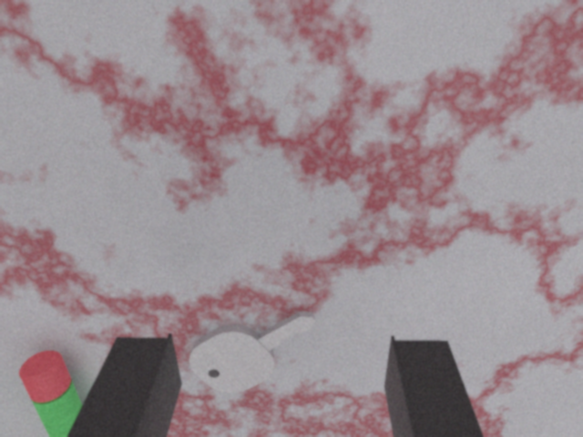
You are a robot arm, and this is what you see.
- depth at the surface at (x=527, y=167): 11.8 centimetres
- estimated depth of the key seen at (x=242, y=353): 14.3 centimetres
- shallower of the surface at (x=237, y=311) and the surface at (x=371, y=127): the surface at (x=371, y=127)
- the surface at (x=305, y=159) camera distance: 11.5 centimetres
